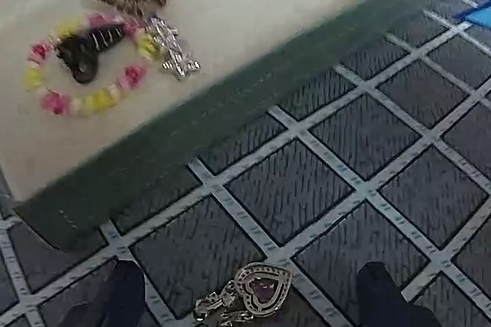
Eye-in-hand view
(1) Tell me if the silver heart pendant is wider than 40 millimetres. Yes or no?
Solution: No
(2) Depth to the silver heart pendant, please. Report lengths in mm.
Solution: The silver heart pendant sits about 127 millimetres away.
